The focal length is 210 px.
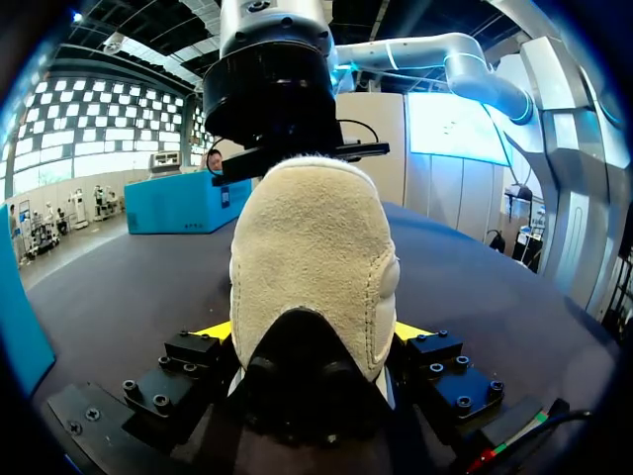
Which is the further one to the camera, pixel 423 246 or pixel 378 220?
pixel 423 246

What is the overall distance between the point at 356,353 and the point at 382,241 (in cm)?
3.8

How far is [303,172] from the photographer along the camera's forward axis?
6.4 centimetres

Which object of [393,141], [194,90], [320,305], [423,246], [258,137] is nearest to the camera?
[320,305]

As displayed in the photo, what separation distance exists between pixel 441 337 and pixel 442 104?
218.5 cm

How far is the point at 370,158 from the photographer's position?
207.6cm

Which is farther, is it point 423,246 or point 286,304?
point 423,246

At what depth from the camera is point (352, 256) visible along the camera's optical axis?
6.4 centimetres

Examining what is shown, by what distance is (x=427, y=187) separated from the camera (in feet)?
6.560

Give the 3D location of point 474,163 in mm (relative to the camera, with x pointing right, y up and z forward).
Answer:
(1935, 954, 1857)

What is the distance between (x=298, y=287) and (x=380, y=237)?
3.1cm

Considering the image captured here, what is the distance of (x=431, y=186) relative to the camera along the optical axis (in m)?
2.068

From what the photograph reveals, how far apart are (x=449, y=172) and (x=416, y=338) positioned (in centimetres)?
259.9

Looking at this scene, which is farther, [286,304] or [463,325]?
[463,325]

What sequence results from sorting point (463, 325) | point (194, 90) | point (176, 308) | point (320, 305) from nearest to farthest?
point (320, 305), point (463, 325), point (176, 308), point (194, 90)

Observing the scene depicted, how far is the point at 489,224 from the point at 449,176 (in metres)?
0.859

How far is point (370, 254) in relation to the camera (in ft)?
0.213

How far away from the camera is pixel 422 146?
1634mm

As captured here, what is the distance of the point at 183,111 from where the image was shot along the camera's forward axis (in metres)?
4.576

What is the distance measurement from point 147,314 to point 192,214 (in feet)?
1.041

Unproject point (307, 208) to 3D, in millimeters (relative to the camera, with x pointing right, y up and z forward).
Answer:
(-2, 10, 64)

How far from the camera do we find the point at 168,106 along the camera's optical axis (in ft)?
13.471

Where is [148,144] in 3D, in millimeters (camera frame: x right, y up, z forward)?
(-4590, 2696, 3943)
